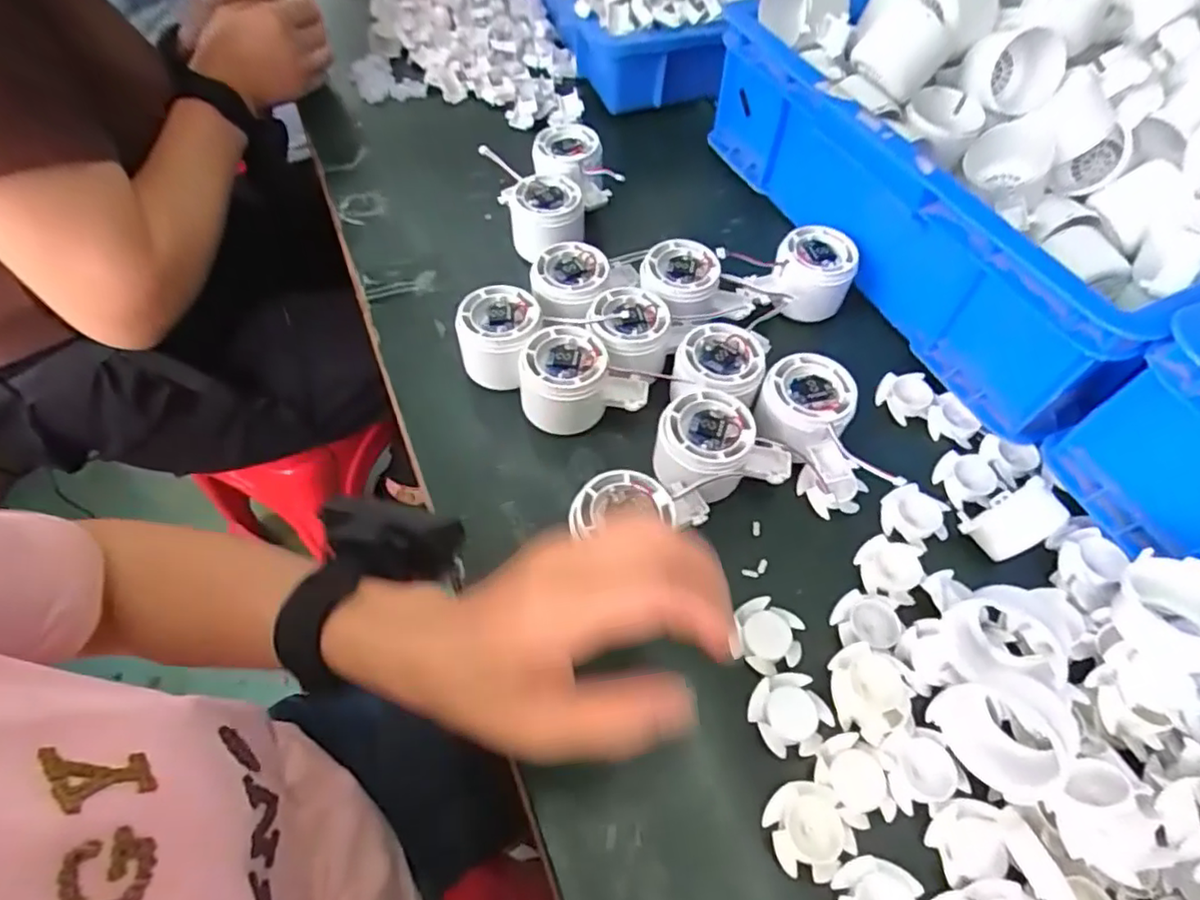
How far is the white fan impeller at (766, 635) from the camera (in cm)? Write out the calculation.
Edges: (767, 595), (767, 676)
Actual span ≈ 4.5 cm
Span in pixels = 676 - 595 = 81 px
Focal length ≈ 630 px
Depth = focal length · actual span / span in pixels = 630 · 4.5 / 81 = 35.0 cm
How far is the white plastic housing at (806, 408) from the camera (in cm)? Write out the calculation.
Edges: (755, 404), (857, 404)
Actual span ≈ 6.7 cm
Span in pixels = 857 - 755 = 102 px
Depth = focal length · actual span / span in pixels = 630 · 6.7 / 102 = 41.4 cm
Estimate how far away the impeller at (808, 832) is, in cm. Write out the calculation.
Edges: (781, 787), (830, 881)
Actual span ≈ 5.1 cm
Span in pixels = √((830 - 781)² + (881 - 787)²) = 106 px
Depth = focal length · actual span / span in pixels = 630 · 5.1 / 106 = 30.3 cm
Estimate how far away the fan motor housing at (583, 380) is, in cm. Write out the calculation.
Edges: (519, 381), (649, 381)
Actual span ≈ 8.8 cm
Span in pixels = 649 - 519 = 130 px
Depth = focal length · actual span / span in pixels = 630 · 8.8 / 130 = 42.6 cm
